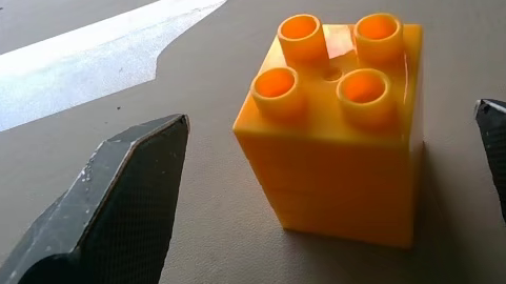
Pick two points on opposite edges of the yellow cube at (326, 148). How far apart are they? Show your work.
Real size ≈ 5.3 cm
Opposite edges: (318, 234), (339, 24)
Size in pixels = √((339 - 318)² + (234 - 24)²) = 211 px
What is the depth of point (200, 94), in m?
0.162
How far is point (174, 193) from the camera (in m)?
0.089
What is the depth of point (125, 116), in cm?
16.5
